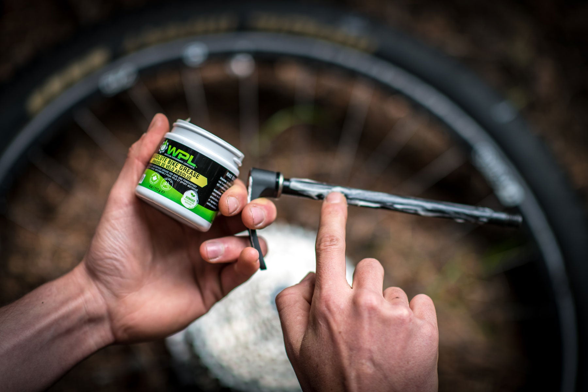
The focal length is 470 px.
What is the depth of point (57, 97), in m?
0.452
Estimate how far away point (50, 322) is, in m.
0.320
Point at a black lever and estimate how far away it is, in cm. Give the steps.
Location: (262, 190)
Opposite edges: (260, 269), (266, 170)
Size in pixels = √((266 − 260)² + (269 − 170)²) = 99 px
Actual size ≈ 6.7 cm
Depth = focal length × actual size ÷ size in pixels = 470 × 6.7 ÷ 99 = 31.8 cm
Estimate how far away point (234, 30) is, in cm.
47.2
